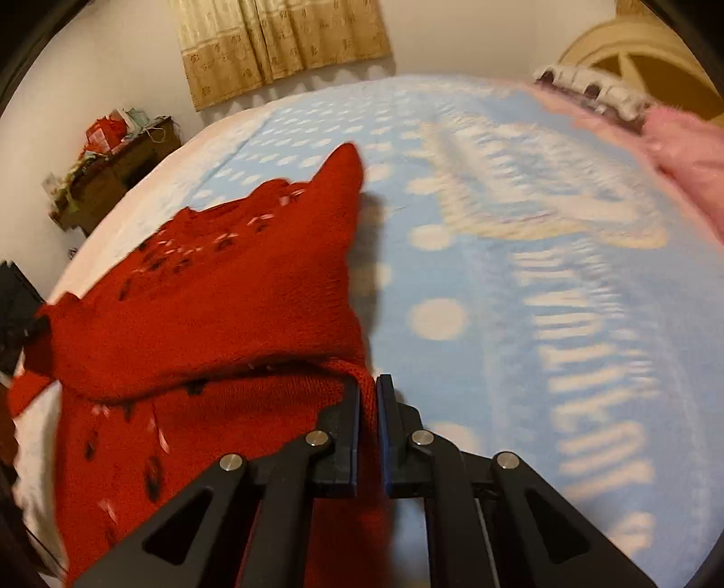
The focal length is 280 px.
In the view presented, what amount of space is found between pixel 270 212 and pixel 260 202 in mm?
21

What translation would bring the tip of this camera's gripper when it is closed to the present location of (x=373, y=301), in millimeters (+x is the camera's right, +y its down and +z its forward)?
(3, -42, 30)

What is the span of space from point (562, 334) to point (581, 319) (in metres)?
0.02

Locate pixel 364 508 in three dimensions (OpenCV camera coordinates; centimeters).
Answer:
(-0.1, 7.7, 8.8)

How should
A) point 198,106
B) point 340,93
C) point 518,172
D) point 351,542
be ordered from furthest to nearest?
1. point 198,106
2. point 340,93
3. point 518,172
4. point 351,542

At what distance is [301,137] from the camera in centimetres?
39.5

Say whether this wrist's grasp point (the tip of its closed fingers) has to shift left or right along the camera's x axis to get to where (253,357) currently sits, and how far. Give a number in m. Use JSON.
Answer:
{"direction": "left", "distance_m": 0.053}

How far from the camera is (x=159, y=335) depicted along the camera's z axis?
0.512ft

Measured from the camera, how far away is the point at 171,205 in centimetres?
35.4

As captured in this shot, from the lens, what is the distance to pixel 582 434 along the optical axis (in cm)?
8.6

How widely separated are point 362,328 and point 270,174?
0.27m

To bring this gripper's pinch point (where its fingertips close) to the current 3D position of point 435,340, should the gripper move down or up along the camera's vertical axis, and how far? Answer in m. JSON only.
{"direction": "up", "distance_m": 0.021}

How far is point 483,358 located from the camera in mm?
125

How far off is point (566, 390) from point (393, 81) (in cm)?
103.3

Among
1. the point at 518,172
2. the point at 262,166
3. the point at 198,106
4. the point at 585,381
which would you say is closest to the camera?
the point at 585,381

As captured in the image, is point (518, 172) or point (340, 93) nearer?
point (518, 172)

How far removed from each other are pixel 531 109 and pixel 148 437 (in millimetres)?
735

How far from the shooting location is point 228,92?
53.92 inches

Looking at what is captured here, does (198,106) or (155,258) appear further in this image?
(198,106)

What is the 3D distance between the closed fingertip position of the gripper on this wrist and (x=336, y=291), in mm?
49

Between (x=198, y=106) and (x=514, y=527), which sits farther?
(x=198, y=106)

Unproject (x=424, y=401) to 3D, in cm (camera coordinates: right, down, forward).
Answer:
(2.6, 4.1, 11.8)

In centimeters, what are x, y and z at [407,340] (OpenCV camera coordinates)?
(2.1, 1.5, 14.0)

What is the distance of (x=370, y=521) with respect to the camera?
8.5 centimetres

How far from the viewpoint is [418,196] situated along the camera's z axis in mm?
218

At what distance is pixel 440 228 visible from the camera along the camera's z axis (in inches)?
7.48

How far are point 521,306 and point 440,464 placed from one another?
0.11 m
